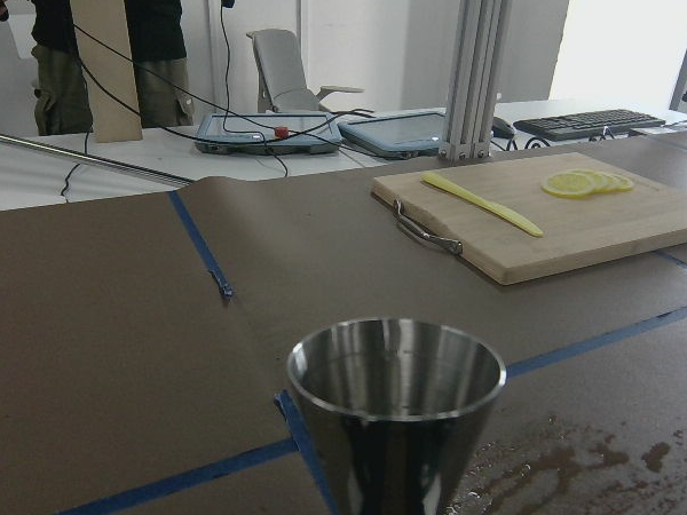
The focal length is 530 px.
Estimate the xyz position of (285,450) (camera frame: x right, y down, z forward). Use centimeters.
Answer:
(-3.1, 10.3, 28.3)

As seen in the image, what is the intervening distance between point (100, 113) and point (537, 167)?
0.856 metres

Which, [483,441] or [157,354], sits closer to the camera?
[483,441]

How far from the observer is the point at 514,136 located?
4.218 ft

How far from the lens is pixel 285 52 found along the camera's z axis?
7.130 ft

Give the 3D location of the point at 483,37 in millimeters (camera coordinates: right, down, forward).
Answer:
(172, -271, 655)

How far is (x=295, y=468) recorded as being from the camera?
273 mm

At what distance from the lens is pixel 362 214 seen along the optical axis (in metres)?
0.564

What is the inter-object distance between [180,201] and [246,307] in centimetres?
22.4

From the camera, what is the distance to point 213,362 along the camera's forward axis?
345mm

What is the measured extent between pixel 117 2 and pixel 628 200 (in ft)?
3.128

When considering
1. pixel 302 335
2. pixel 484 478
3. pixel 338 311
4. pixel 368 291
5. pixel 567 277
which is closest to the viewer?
pixel 484 478

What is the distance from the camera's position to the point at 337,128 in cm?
115.8

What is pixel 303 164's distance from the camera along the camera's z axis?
1035 mm

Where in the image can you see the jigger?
(395, 419)

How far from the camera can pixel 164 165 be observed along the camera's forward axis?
0.996 m

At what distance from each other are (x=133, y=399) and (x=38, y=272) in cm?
18.9

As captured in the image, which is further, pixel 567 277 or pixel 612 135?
pixel 612 135
